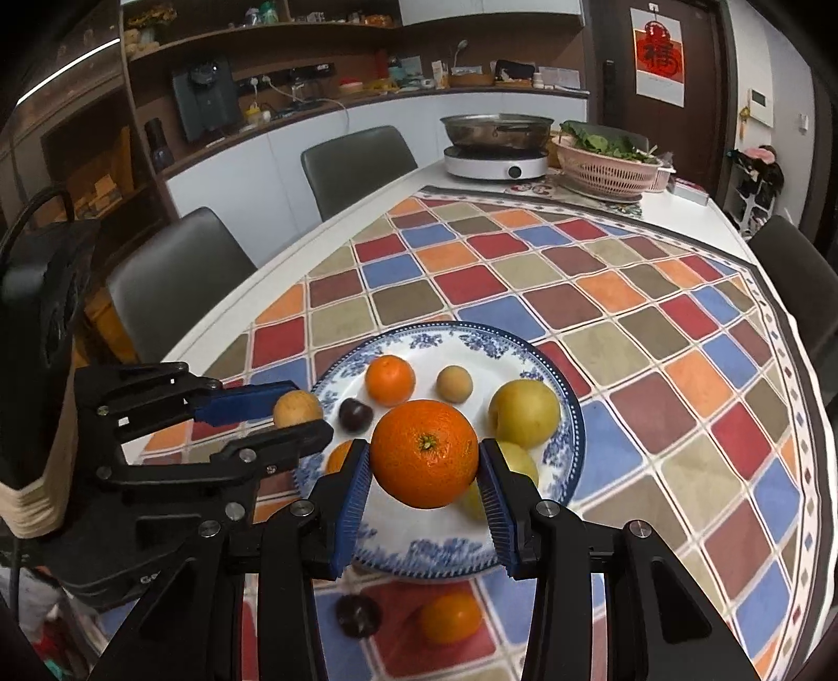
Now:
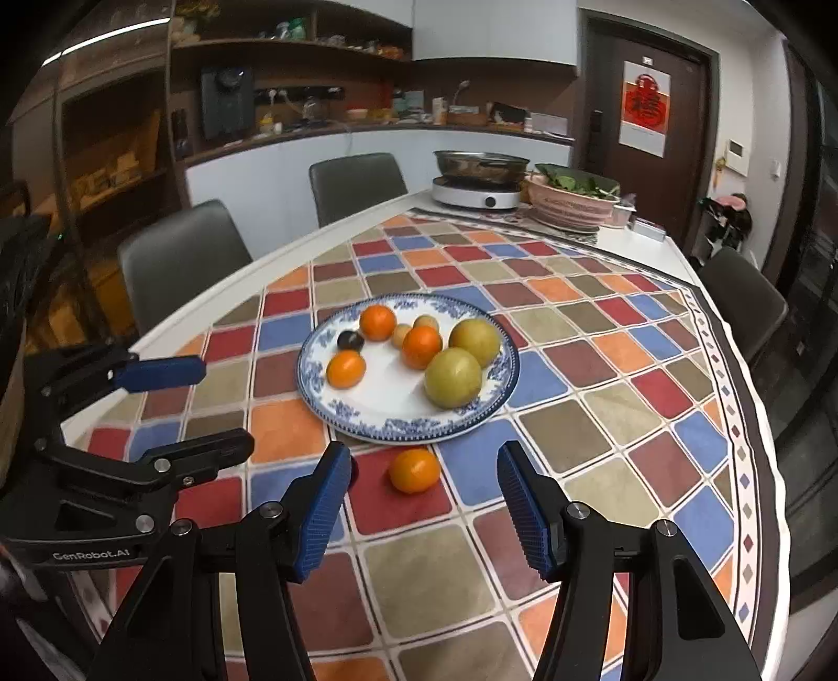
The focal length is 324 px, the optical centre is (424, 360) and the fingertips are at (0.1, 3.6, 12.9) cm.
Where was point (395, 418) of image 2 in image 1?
[422, 539]
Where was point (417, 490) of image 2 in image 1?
[454, 641]
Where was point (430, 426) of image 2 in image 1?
[468, 551]
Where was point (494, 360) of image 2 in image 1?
[552, 433]
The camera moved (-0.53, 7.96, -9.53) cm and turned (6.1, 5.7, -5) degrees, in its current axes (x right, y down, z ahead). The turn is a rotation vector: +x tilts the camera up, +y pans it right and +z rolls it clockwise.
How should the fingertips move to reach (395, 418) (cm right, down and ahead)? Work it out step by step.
In image 1: (422, 539)
Lens distortion: too large to triangulate
Depth ≈ 26.0 cm
Right of the camera = (x - centre x) × depth / focal length = (395 - 424) × 26.0 / 324 = -2.3 cm
Down from the camera = (y - centre y) × depth / focal length = (418 - 360) × 26.0 / 324 = 4.7 cm
Offset = (right, down, depth) - fingertips = (-2.3, 4.7, 26.0) - (0.1, 3.6, 12.9) = (-2.4, 1.1, 13.1) cm
Between the fingers? no
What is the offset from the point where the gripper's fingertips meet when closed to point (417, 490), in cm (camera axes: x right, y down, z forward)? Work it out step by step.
In image 1: (454, 641)
Lens distortion: too large to triangulate
Depth ≈ 20.6 cm
Right of the camera ≈ -0.4 cm
Down from the camera ≈ 8.7 cm
Offset = (right, down, depth) - fingertips = (-0.4, 8.7, 20.6) - (0.1, 3.6, 12.9) = (-0.5, 5.1, 7.7) cm
Between the fingers? no
